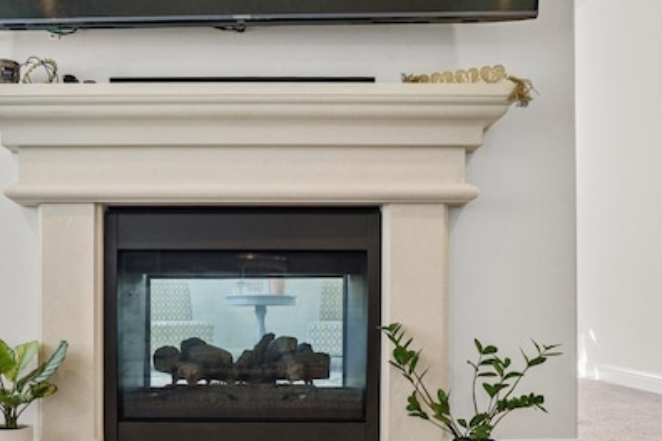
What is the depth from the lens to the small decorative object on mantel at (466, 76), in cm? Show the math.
Edge pixels: (401, 73), (532, 101)
True size parallel to the image plane ≈ 39.1 cm
Size in the image = sqrt((532 - 401)^2 + (101 - 73)^2) = 134 px
Focal length ≈ 730 px
Distance from the camera = focal length * true size / size in the image = 730 * 39.1 / 134 = 213.0 cm
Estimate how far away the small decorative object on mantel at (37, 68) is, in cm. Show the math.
Edge pixels: (20, 69), (59, 69)
True size parallel to the image plane ≈ 11.9 cm
Size in the image = 59 - 20 = 39 px
Distance from the camera = focal length * true size / size in the image = 730 * 11.9 / 39 = 222.7 cm
